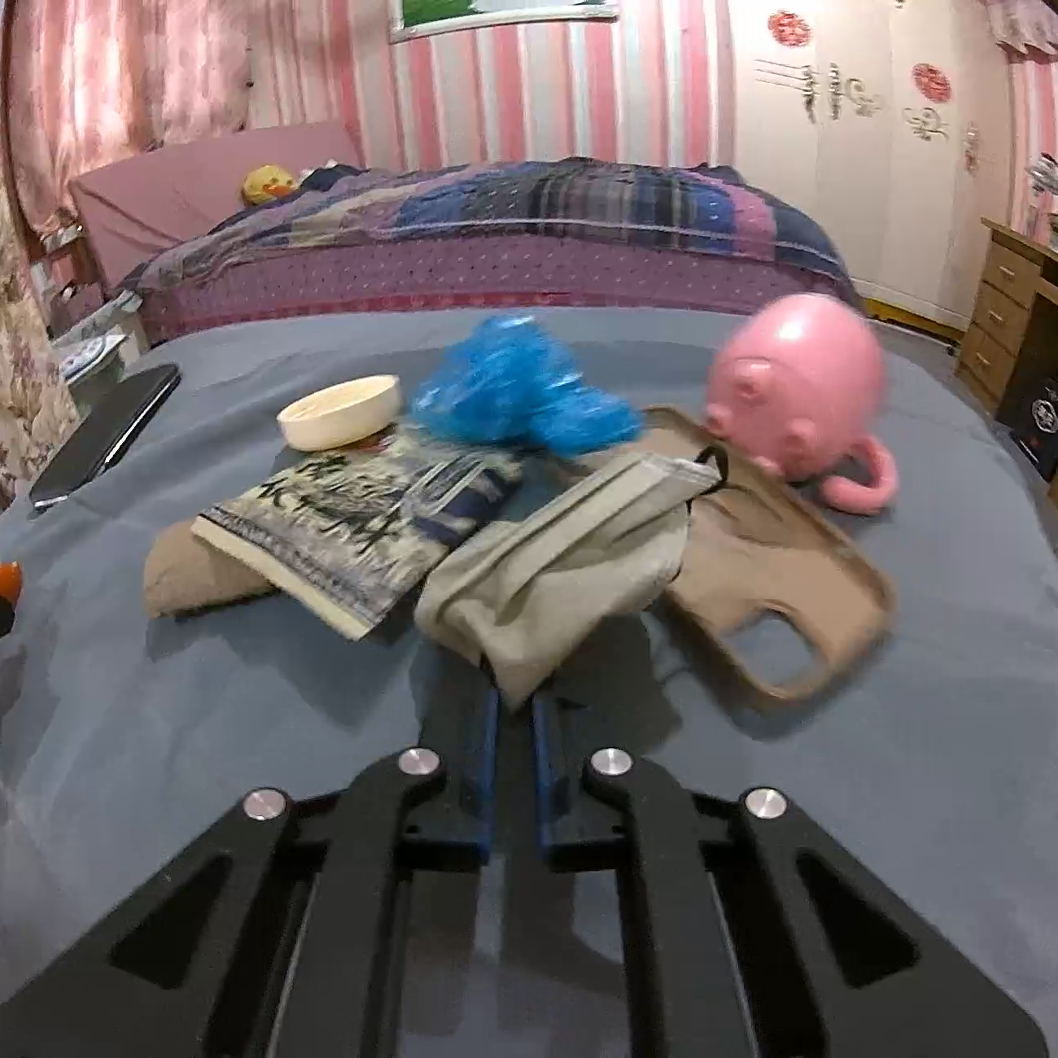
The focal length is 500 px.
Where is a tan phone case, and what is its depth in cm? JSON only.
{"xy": [779, 587], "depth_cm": 15.7}
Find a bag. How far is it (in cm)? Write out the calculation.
Position in the image: (518, 391)
Edge pixels: (519, 448), (538, 323)
Size in pixels = √((538 - 519)² + (448 - 323)²) = 126 px
True size ≈ 5.1 cm
Depth = focal length × true size / size in pixels = 500 × 5.1 / 126 = 20.2 cm
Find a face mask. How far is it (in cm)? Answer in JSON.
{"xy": [559, 570], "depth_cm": 11.6}
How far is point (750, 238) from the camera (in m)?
0.798
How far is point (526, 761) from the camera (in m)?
0.126
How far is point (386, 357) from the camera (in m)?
0.263
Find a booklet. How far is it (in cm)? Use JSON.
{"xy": [364, 530], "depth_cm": 15.3}
